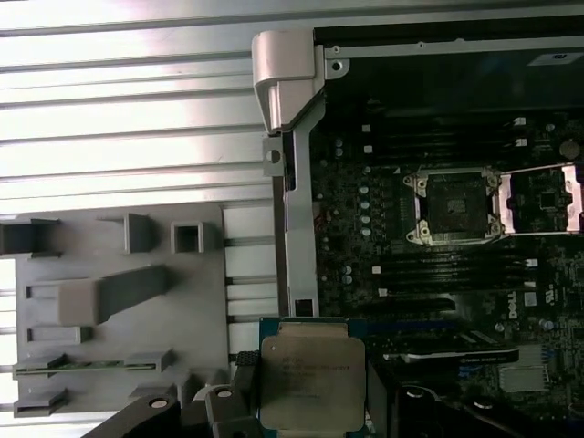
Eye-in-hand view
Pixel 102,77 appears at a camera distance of 38.8 cm.
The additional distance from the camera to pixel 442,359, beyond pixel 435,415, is 17.9 cm.
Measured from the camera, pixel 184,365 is 36.8 cm away.
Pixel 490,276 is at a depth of 35.2 cm.
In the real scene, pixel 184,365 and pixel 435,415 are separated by 31.6 cm, point to point.
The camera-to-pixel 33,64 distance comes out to 39.0 cm.
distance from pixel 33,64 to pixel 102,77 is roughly 7.8 cm
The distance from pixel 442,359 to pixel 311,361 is 18.3 cm.
